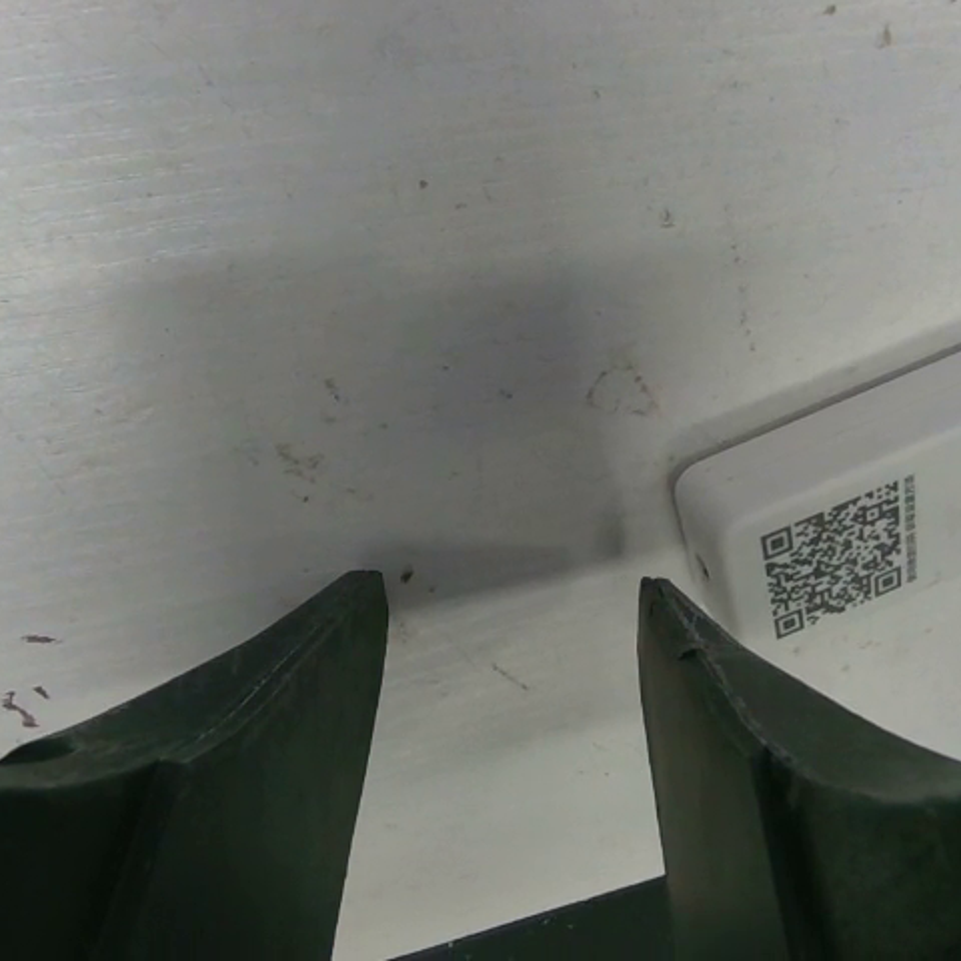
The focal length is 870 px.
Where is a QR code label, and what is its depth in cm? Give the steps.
Position in the image: (841, 555)
Edges: (767, 589), (914, 526)
Span in pixels = √((914 − 767)² + (589 − 526)²) = 160 px
Physical span ≈ 2.8 cm
Distance = focal length × physical span / span in pixels = 870 × 2.8 / 160 = 15.2 cm
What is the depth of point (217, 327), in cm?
12.1
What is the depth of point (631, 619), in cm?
17.3
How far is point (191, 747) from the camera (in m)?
0.075
